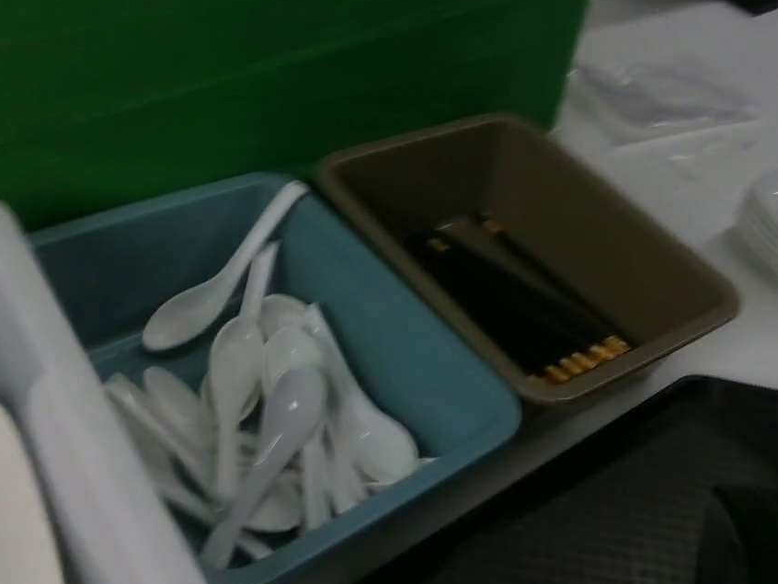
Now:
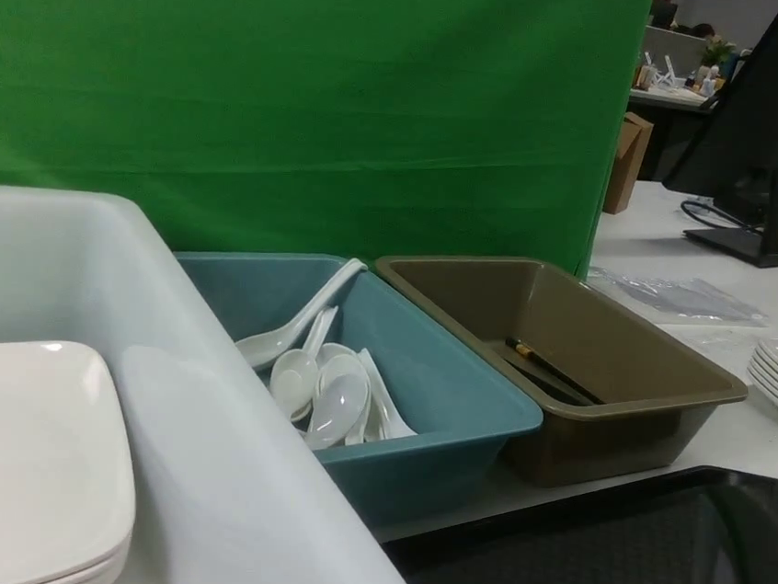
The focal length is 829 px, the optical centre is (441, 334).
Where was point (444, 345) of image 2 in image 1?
[405, 307]
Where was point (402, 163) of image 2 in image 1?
[331, 48]
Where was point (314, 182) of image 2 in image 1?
[226, 97]
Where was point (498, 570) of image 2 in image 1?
[482, 569]
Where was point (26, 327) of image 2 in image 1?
out of view
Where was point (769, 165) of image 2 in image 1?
out of view
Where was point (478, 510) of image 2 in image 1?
[457, 489]
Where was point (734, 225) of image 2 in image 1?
out of view
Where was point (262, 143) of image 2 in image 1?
[151, 72]
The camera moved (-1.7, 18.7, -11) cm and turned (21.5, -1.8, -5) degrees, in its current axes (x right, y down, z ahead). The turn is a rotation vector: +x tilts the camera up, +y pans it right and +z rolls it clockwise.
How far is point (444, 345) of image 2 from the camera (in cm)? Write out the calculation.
Same point in image 1: (405, 307)
Lens distortion: small
Without the rotation = (405, 307) rotated by (-21.5, 1.8, 5) degrees = (418, 627)
Parallax in y = 627 − 345 = 282 px
Pixels from centre = 627 − 334 = 293 px
Depth = (focal length × move down − pixels from centre × move ahead) ÷ parallax = (829 × 18.7 − 293 × (-11)) ÷ 282 = (15502.3 − (-3223)) ÷ 282 = 18725.3 ÷ 282 = 66.4 cm
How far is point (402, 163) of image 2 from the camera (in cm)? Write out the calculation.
Same point in image 1: (331, 48)
Lens distortion: small
Without the rotation = (331, 48) rotated by (-21.5, 1.8, 5) degrees = (374, 363)
Parallax in y = 363 − 163 = 200 px
Pixels from centre = 363 − 334 = 29 px
Depth = (focal length × move down − pixels from centre × move ahead) ÷ parallax = (829 × 18.7 − 29 × (-11)) ÷ 200 = (15502.3 − (-319)) ÷ 200 = 15821.3 ÷ 200 = 79.1 cm
